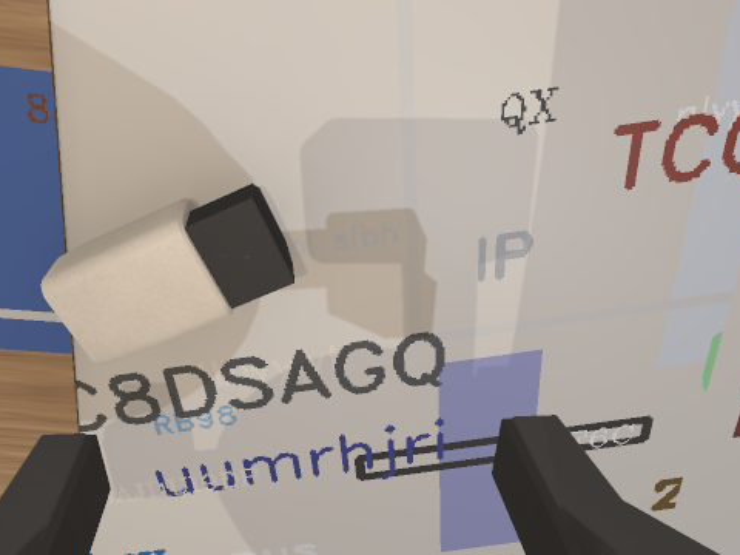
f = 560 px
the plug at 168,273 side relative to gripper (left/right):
left
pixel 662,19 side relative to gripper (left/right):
right
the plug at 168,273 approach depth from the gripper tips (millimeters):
15
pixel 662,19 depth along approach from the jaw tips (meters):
0.04
